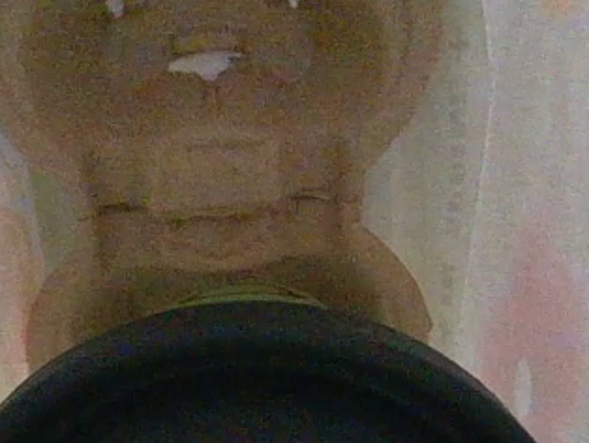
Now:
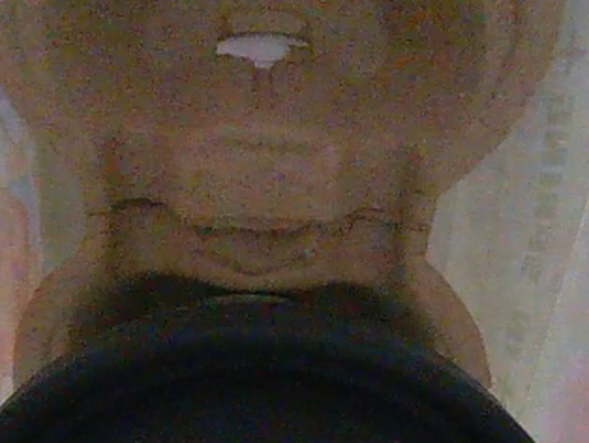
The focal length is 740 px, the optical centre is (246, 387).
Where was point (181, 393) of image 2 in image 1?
moved
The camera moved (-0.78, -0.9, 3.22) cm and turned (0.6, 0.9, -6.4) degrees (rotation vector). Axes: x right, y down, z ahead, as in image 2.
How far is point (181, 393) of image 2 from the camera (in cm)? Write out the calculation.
Match in image 1: it moved, so can't triangulate
Depth: about 8.3 cm
